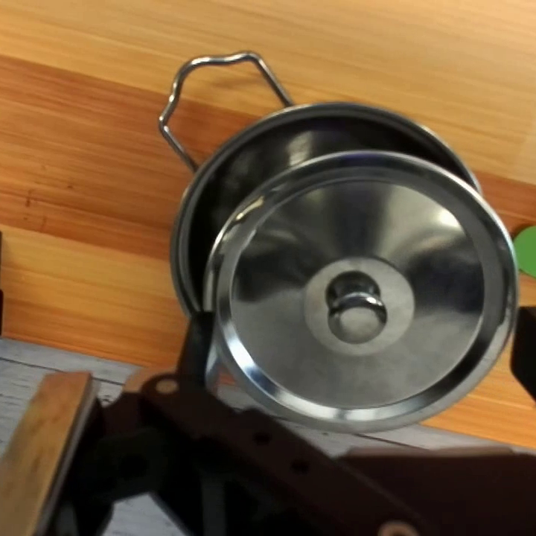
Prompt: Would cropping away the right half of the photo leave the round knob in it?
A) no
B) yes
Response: A)

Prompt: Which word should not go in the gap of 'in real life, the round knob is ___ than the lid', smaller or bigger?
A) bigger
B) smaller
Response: A)

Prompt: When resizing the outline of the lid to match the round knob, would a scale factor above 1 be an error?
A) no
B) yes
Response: B)

